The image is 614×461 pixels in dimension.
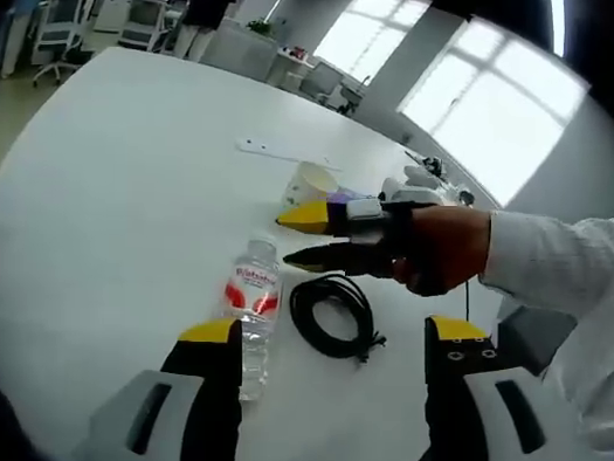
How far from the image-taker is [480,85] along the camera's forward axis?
182.3 centimetres

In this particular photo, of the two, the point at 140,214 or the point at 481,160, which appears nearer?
the point at 140,214

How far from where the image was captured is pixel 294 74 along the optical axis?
2.748 meters

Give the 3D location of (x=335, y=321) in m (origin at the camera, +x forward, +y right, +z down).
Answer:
(0.285, 0.032, 0.111)

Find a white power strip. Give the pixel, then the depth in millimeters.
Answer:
(268, 150), 503 millimeters

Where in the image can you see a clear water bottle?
(252, 307)

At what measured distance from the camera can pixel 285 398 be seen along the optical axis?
0.191 meters

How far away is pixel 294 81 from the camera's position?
2.762 meters

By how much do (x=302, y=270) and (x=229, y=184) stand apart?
6.84 inches

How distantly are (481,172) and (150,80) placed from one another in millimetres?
2640

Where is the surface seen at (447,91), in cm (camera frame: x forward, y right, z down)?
(213.5, 156.2, -156.5)

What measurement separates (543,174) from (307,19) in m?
5.322

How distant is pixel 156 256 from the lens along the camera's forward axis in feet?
0.734

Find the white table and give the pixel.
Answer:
[116, 192]

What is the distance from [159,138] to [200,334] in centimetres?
37.7

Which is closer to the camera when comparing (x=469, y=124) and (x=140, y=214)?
(x=140, y=214)

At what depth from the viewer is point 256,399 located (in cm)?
17.9

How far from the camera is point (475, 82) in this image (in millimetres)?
1859

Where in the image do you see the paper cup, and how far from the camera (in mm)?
(309, 183), 323 mm

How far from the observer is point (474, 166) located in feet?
6.624

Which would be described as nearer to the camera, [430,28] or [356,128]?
[356,128]

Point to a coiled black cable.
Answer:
[332, 315]
